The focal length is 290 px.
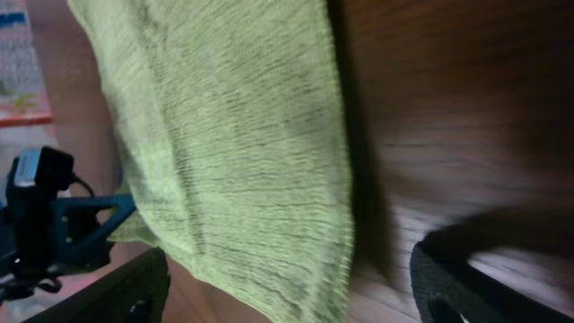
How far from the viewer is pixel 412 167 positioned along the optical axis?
0.090 m

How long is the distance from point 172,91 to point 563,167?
0.190 m

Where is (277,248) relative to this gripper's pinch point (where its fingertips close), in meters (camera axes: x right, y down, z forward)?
(-0.003, 0.008, 0.048)

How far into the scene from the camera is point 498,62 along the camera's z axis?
0.070 metres

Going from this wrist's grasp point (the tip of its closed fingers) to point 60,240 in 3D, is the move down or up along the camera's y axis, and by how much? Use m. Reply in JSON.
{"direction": "down", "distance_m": 0.038}

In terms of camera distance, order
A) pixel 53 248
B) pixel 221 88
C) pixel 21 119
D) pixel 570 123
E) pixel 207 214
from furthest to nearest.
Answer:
pixel 21 119, pixel 53 248, pixel 207 214, pixel 221 88, pixel 570 123

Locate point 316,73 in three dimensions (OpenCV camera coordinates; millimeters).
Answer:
(12, -32, 107)

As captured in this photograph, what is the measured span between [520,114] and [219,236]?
16.1 centimetres

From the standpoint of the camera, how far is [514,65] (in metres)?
0.068

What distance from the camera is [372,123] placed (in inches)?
3.82

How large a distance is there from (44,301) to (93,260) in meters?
1.125

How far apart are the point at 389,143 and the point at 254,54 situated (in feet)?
0.237

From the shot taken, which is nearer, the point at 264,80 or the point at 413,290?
the point at 413,290

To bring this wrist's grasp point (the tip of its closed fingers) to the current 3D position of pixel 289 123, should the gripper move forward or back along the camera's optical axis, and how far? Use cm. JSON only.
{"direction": "forward", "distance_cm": 2.7}

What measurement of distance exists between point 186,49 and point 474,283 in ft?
0.562

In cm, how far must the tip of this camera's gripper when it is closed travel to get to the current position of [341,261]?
3.0

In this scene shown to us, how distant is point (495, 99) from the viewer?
0.235 ft

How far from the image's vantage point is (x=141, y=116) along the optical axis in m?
0.244

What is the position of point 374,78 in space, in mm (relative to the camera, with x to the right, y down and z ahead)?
(29, -26, 94)

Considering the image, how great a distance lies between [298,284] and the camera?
13.5cm

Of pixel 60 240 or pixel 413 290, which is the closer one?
pixel 413 290

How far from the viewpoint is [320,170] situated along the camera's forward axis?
4.51 inches

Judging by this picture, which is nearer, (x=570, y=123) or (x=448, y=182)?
(x=570, y=123)

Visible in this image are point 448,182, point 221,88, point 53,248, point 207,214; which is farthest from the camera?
point 53,248

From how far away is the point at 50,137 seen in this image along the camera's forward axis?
994mm

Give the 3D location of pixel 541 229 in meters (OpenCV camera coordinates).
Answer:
(0.062, 0.017, 0.070)

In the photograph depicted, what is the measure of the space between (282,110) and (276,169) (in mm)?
27
